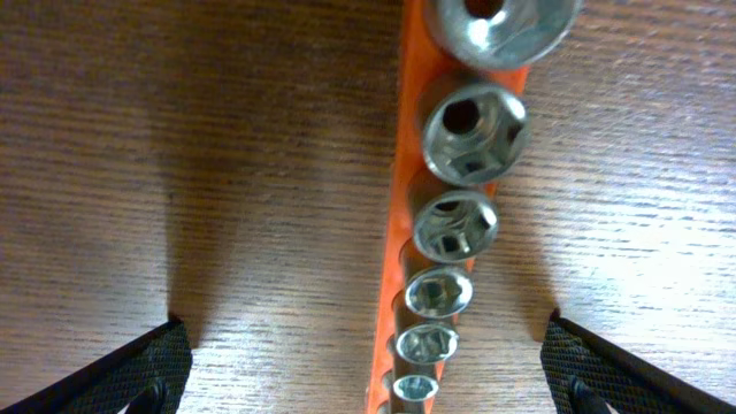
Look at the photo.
**Does the camera see the point at (574, 85) from a shorter distance than the point at (626, 285)?**
Yes

**Give the depth of the point at (117, 381) relative to the camera. (in centimetres)**
~6.9 cm

**From the camera, how far is the point at (574, 344)? (in centimetres)**
~8.1 cm

**the camera and the point at (656, 206) less than 4.9 cm apart?**
No

**Is the point at (122, 238) less than 10 cm out from the lens?**
Yes

**please estimate depth for the point at (307, 305)
(in centimetres)**
~9.2 cm

**What is the true 3D distance from the point at (574, 85) to the point at (626, 285)? (in centimetres)**
~5.3 cm

